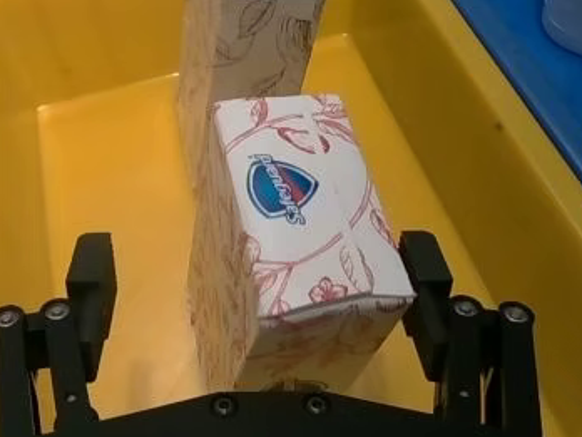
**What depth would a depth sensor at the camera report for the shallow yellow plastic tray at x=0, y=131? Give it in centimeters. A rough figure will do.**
about 22 centimeters

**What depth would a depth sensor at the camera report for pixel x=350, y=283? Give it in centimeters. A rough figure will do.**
about 14 centimeters

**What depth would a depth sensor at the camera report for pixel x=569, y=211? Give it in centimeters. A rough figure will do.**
about 19 centimeters

